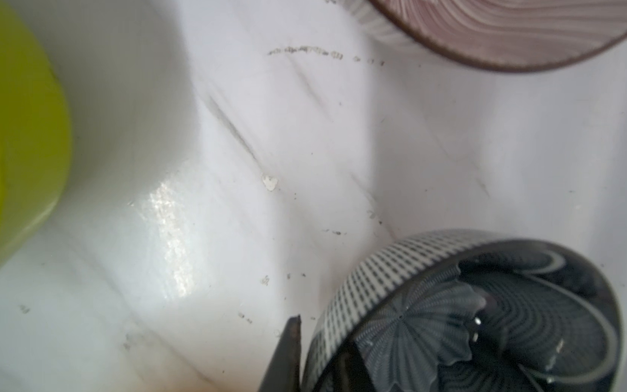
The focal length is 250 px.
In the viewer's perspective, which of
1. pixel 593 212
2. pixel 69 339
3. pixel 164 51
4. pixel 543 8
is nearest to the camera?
pixel 543 8

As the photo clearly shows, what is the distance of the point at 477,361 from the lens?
123 millimetres

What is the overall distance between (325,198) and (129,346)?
4.44 inches

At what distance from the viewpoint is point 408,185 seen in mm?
124

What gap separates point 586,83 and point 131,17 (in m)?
0.206

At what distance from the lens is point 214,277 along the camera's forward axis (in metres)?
0.119

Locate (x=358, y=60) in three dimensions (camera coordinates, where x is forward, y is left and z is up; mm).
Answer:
(105, -19, 54)

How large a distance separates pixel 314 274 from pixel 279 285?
0.018 meters

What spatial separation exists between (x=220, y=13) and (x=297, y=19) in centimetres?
2.9

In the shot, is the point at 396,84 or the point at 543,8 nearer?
the point at 543,8

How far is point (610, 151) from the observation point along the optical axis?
13.9 centimetres

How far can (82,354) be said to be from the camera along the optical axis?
11.8 cm

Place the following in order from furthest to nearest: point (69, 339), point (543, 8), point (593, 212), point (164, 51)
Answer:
point (593, 212) → point (69, 339) → point (164, 51) → point (543, 8)

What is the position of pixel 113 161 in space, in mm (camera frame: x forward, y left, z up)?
(99, 79, 13)

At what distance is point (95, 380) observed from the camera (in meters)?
0.122

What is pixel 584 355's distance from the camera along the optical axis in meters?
0.096

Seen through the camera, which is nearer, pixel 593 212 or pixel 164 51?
pixel 164 51

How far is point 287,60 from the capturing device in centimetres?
10.0

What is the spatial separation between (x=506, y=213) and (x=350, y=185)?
9.1 cm

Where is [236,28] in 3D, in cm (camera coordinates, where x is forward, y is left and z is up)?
(9.4, 2.9, 6.0)

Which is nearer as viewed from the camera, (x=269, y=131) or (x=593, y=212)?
(x=269, y=131)

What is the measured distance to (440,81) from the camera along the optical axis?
0.371ft

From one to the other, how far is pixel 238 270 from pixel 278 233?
2.5 cm
